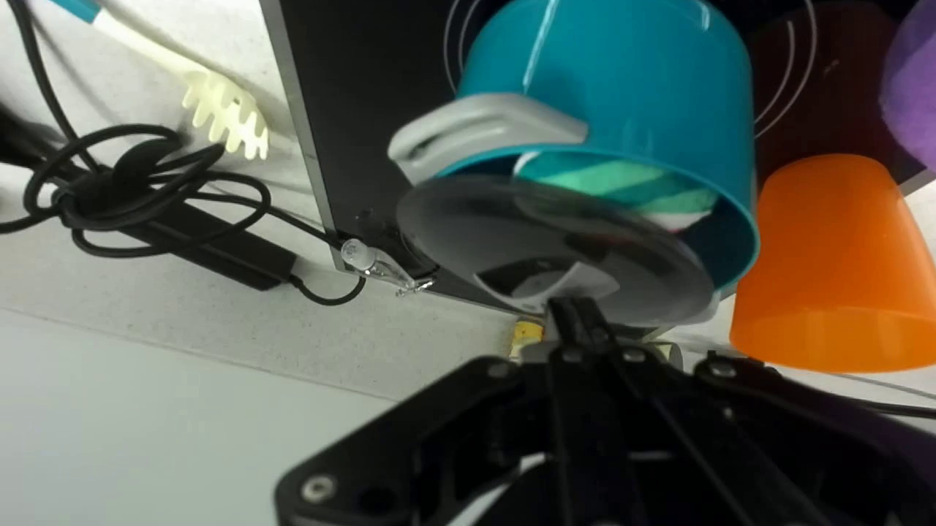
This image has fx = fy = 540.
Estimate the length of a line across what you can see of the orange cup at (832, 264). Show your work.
Real size ≈ 9.9 cm
Edge pixels: (832, 154), (832, 373)
Size in the image = 373 − 154 = 219 px
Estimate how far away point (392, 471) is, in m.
0.090
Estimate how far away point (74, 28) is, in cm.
27.2
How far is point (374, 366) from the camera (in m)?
0.525
